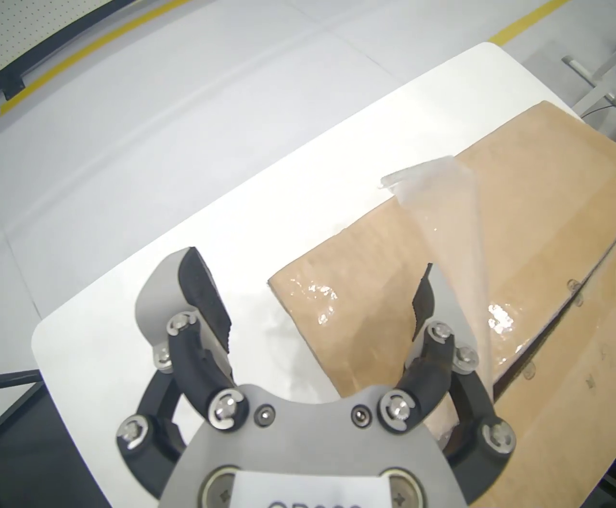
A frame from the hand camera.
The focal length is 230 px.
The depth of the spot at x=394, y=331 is 135 mm.
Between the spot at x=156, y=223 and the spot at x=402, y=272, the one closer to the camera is the spot at x=402, y=272.
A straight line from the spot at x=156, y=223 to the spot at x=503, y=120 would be 1193 mm long.
